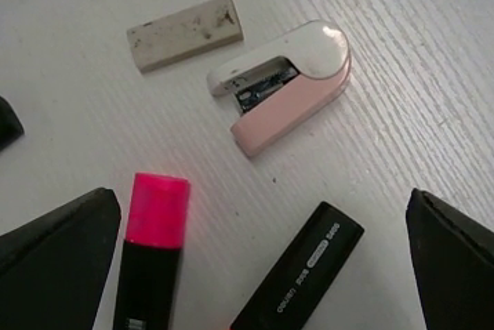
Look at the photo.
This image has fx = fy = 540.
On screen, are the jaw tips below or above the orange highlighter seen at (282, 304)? Above
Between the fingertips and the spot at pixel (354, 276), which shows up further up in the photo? The fingertips
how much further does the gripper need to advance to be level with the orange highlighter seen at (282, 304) 0.015m
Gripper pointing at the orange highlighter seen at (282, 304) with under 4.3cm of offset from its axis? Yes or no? No
